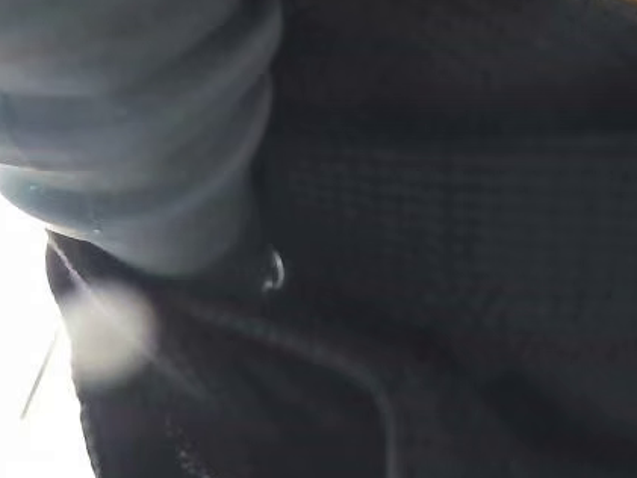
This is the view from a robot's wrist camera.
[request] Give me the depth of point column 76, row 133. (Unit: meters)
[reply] 0.057 m
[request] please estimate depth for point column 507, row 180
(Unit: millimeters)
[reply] 63 mm
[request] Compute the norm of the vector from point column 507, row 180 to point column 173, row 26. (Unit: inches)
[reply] 1.7 in
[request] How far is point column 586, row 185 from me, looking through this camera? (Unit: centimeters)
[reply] 6.0 cm
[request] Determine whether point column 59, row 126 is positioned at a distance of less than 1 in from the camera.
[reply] nope
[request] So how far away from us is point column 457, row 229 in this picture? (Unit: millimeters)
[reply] 66 mm
